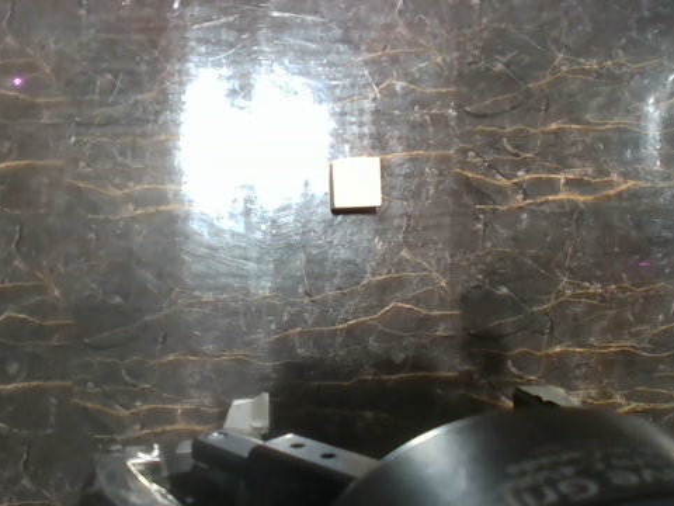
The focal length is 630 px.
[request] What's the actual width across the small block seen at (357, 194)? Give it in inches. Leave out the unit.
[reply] 1.2
